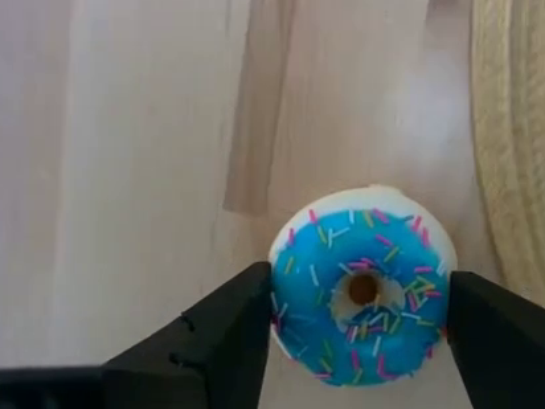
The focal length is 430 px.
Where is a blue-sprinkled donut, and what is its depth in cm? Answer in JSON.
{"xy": [363, 252], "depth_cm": 9.7}
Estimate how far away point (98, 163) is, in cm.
11.3
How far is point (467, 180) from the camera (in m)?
0.115
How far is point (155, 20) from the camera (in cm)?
10.7
